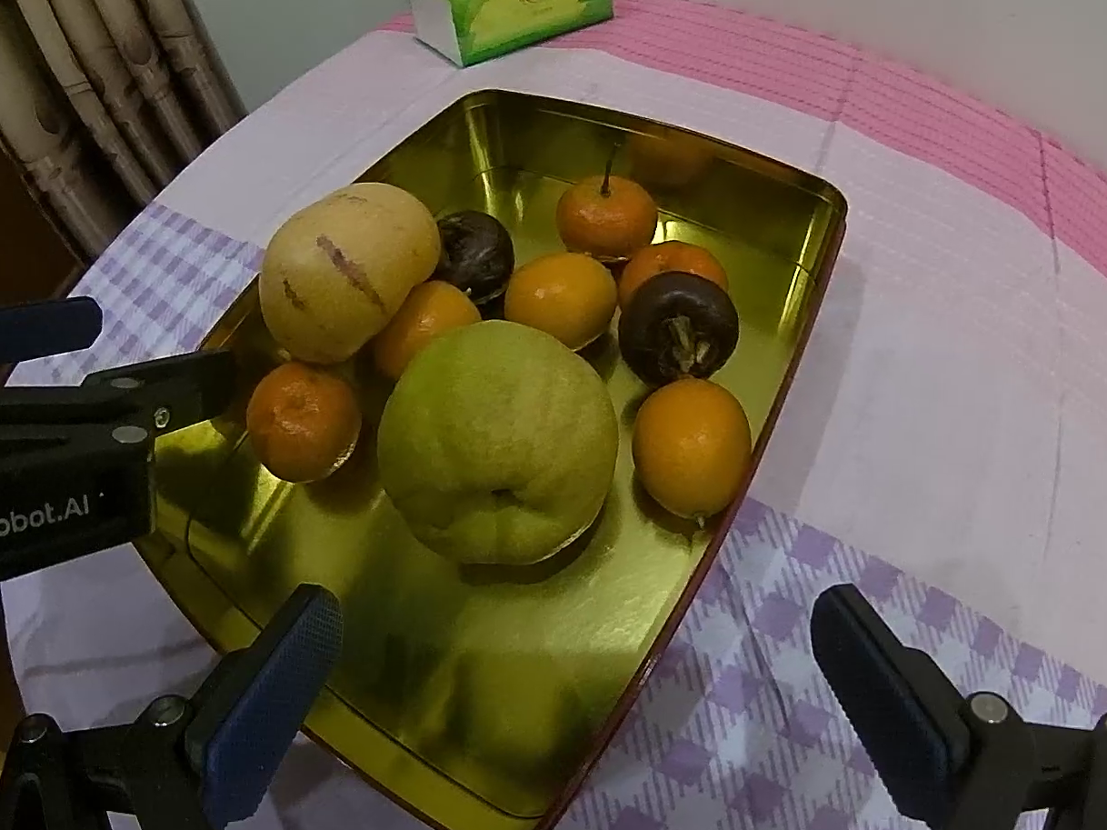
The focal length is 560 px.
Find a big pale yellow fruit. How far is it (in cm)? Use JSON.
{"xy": [344, 270], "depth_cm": 14.3}
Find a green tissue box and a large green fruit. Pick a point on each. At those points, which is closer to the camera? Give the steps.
Green tissue box: pixel (511, 1), depth ≈ 29.3 cm
Large green fruit: pixel (498, 437), depth ≈ 12.2 cm
Compare the depths: 12.2 < 29.3
Closer to the camera: large green fruit
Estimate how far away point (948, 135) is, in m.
0.268
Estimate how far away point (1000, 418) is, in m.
0.178
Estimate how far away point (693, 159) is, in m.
0.199
